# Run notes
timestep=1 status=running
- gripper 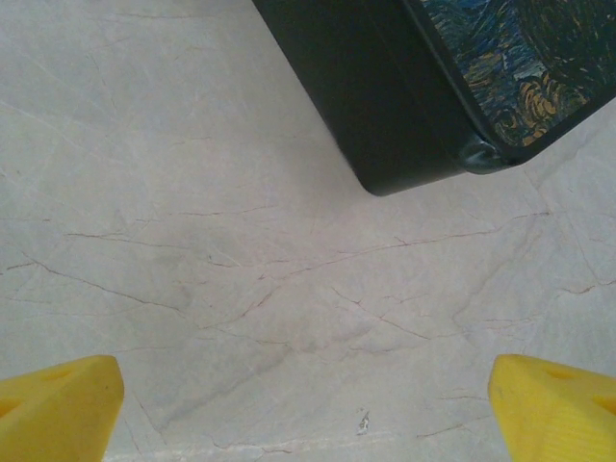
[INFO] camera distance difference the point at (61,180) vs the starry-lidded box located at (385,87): 25 mm
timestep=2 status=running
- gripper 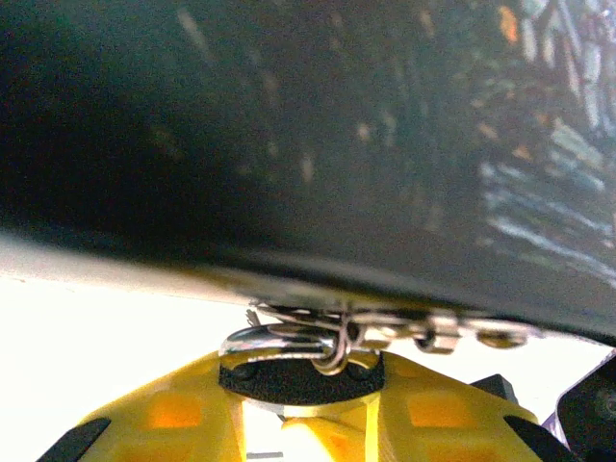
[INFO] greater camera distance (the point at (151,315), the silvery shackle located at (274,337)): The point at (151,315)
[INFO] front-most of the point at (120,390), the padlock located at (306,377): The padlock located at (306,377)
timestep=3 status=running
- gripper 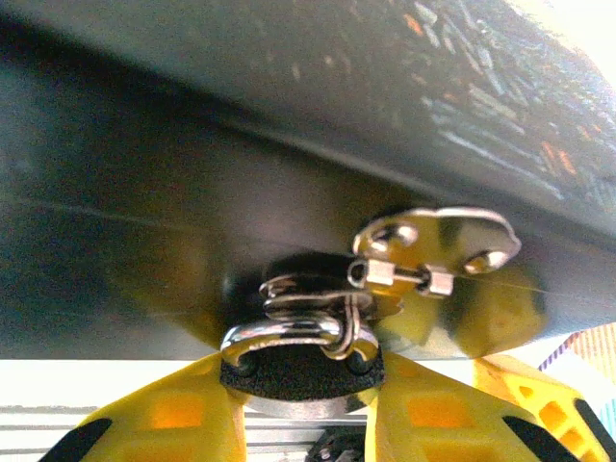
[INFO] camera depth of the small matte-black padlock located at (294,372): 73 mm
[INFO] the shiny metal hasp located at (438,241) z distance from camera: 51 mm
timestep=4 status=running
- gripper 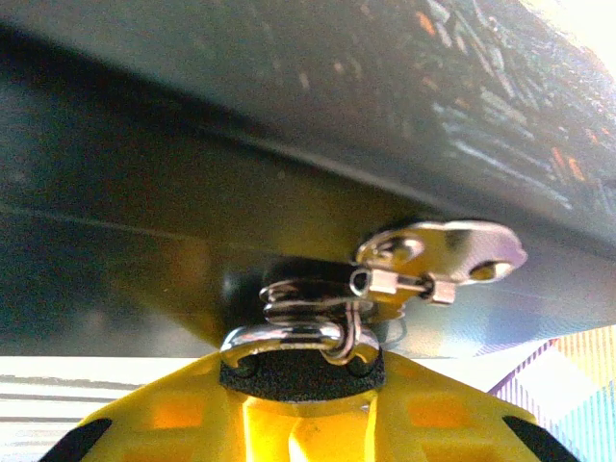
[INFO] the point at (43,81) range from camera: 28 mm
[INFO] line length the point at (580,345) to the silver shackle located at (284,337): 747 mm
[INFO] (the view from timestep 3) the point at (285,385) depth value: 72 mm
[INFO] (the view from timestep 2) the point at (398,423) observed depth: 62 mm
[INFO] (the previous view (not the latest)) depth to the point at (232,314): 70 mm
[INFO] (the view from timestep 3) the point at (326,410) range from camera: 74 mm
